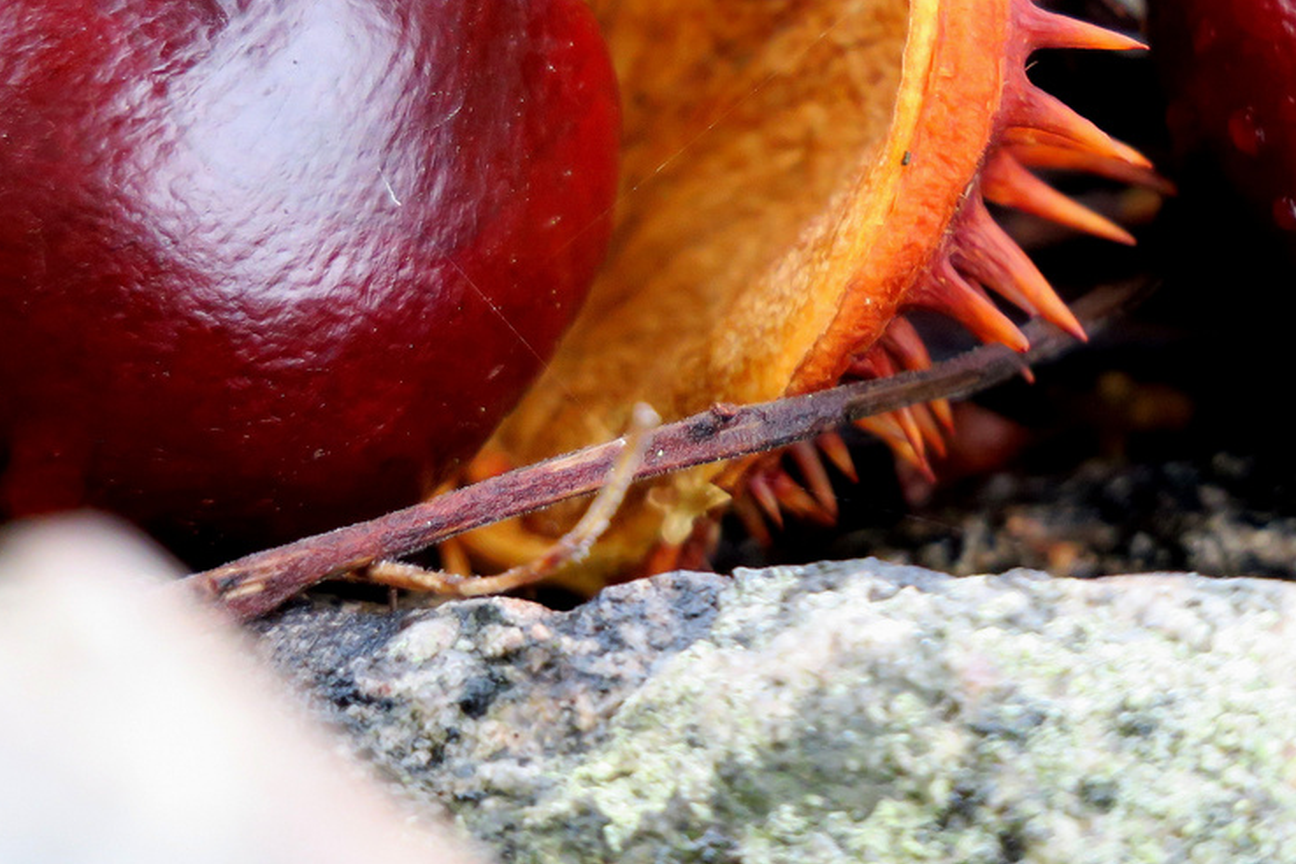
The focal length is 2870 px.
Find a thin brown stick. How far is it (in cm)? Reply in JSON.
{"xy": [590, 475], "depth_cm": 9.0}
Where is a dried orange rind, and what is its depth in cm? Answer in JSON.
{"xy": [798, 39], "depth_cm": 11.2}
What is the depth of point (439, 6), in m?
0.093
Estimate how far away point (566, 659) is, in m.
0.082
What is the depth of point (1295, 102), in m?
0.099
